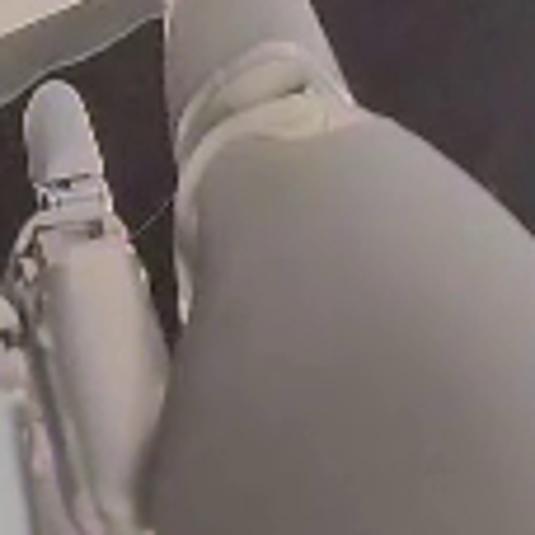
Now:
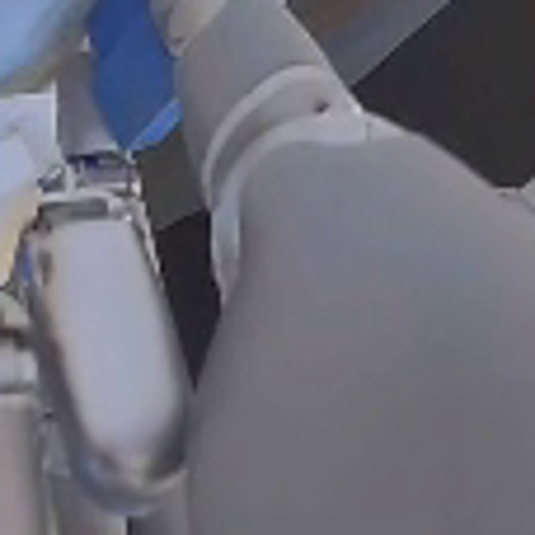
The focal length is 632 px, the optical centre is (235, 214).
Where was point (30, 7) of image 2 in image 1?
out of view
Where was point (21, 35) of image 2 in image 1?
out of view
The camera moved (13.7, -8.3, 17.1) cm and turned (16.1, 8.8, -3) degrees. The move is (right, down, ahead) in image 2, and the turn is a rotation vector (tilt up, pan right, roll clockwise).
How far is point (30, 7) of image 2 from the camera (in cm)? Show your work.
In image 1: out of view, so can't triangulate
Depth by eye ≈ 11.3 cm
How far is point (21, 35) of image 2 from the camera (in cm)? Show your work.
In image 1: out of view, so can't triangulate
Depth by eye ≈ 11.8 cm
